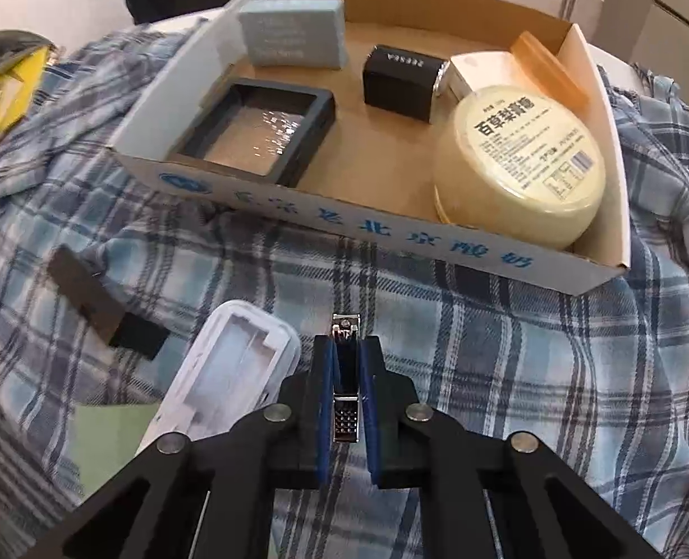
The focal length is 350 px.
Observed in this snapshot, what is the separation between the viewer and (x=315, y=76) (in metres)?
0.190

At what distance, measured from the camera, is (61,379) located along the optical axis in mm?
138

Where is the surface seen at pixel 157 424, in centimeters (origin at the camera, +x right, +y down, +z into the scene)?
(-6.7, 5.4, 10.5)

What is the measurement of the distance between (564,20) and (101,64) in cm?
40.3

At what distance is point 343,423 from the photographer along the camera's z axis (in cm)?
11.6

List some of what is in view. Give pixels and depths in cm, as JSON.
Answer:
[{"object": "metal nail clipper", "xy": [344, 377], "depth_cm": 11.7}, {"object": "white case", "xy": [229, 377], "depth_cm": 12.1}, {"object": "small black box", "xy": [400, 85], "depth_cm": 15.5}, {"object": "cardboard box", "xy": [386, 231], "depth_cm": 12.8}, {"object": "round yellow tub", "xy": [521, 163], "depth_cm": 10.4}, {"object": "green card", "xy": [111, 438], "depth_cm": 11.7}]

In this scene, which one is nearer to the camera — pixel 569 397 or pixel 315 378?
pixel 315 378

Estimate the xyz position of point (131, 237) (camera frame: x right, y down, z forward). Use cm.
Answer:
(-11.2, -2.1, 15.6)

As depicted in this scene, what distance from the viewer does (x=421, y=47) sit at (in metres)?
0.191

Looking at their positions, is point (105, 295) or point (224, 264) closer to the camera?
point (105, 295)

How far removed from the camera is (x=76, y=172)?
0.636 feet

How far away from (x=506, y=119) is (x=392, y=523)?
16.2 cm

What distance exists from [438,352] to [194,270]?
0.115 metres

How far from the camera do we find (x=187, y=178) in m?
0.138

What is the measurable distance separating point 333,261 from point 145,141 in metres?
0.127

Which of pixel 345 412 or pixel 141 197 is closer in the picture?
pixel 345 412

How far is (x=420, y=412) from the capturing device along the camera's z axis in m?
0.082

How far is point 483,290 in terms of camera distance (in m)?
0.138
